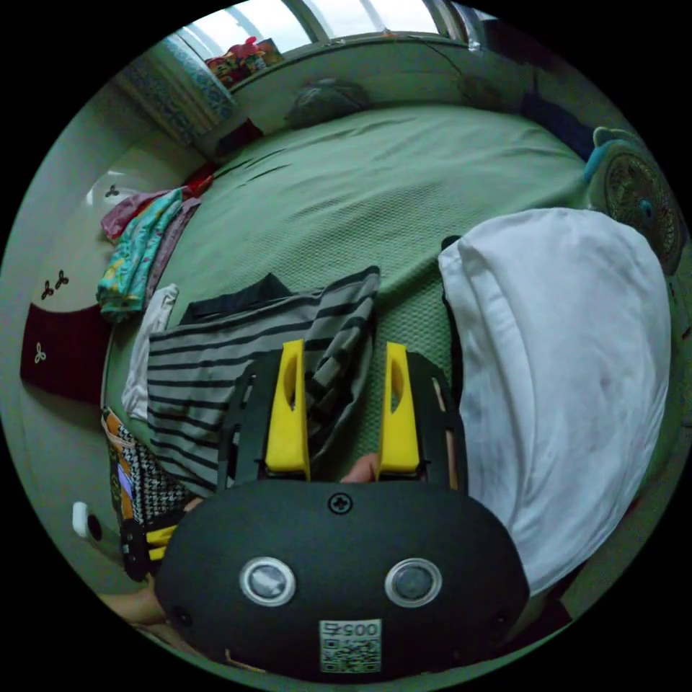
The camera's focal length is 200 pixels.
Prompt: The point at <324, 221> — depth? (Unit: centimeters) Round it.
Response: That's 34 cm.

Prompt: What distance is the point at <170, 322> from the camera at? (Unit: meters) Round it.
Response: Around 0.42 m.

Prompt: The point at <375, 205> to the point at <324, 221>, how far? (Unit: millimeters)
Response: The distance is about 101 mm.

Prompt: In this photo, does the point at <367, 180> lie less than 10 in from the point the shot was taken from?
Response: no

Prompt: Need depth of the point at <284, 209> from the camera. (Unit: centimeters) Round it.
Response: Estimated at 40 cm.

